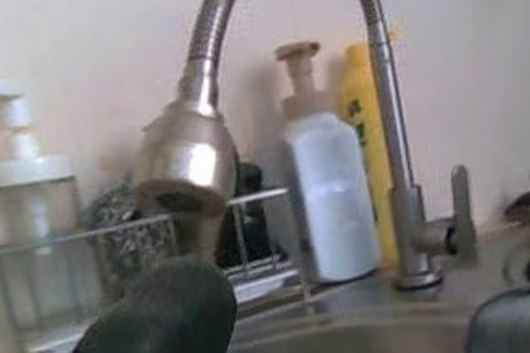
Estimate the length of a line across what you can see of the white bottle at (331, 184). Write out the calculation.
Actual span ~ 19.0 cm
Endpoints: (298, 44), (353, 277)
Span in the image = sqrt((353 - 298)**2 + (277 - 44)**2) = 239 px
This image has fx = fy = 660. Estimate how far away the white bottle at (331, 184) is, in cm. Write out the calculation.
Depth = focal length * actual span / span in the image = 660 * 19.0 / 239 = 52.5 cm
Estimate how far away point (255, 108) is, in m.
0.552
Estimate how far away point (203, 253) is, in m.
0.470
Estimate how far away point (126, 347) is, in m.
0.070
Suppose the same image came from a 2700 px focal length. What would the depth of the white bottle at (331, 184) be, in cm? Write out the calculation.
Depth = focal length * actual span / span in the image = 2700 * 19.0 / 239 = 214.6 cm
